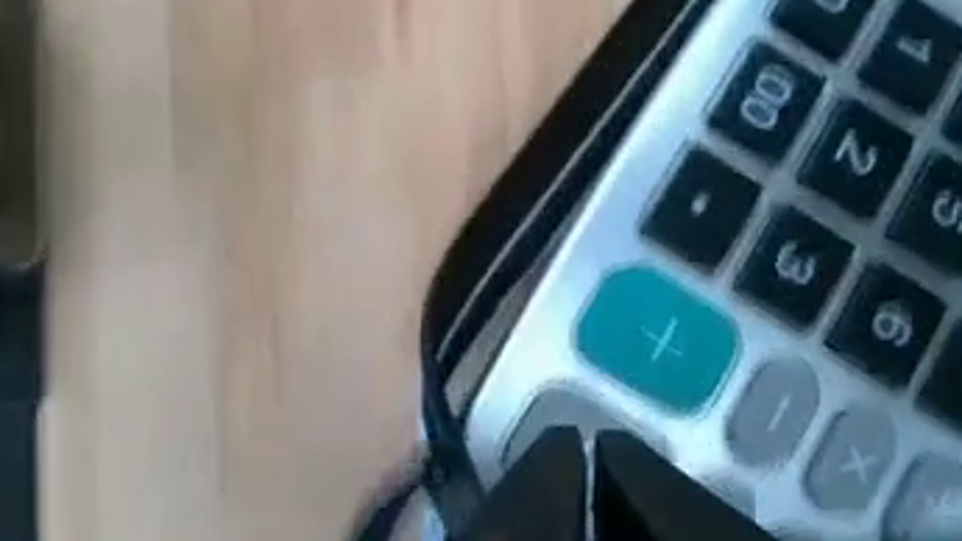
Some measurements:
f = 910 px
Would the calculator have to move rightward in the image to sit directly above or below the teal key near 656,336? no
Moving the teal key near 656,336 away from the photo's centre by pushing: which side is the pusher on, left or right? left
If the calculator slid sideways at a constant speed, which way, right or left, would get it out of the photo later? left
